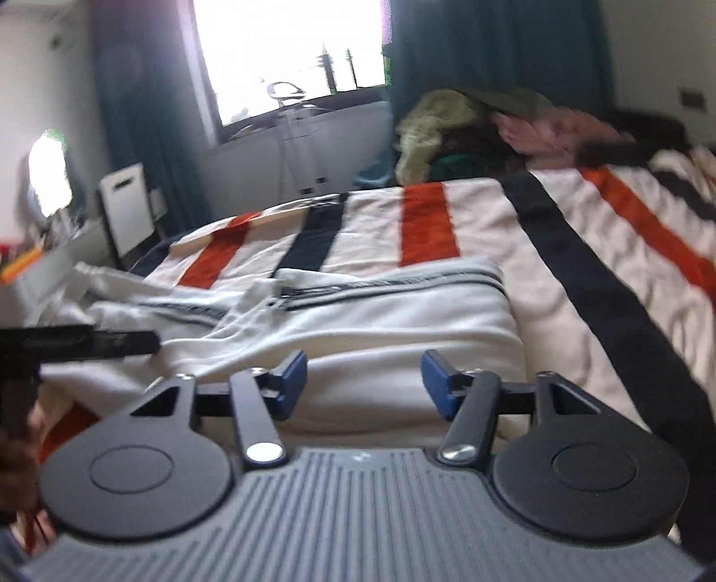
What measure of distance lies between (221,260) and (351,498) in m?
0.627

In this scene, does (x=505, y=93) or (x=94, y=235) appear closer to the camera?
(x=94, y=235)

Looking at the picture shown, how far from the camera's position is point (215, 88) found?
1.665 m

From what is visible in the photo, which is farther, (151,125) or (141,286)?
(151,125)

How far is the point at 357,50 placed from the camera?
1.549 meters

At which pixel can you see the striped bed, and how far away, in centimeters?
(560, 251), 41.6 centimeters

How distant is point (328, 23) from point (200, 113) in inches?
35.77

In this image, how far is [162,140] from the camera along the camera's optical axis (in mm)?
1569

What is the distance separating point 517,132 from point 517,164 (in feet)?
0.460

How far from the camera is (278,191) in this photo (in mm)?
1828

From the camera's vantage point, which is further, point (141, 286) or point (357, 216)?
point (357, 216)

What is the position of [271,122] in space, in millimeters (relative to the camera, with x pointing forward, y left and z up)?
(1700, 529, 889)

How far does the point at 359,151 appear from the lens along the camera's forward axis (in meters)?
1.683

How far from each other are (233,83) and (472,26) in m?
1.407

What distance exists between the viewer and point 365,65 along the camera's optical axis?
159.0cm

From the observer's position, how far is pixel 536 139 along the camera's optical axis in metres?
1.122

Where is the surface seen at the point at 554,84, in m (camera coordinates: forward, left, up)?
(1.395, -1.056, 1.075)

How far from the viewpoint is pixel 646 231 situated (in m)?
0.398
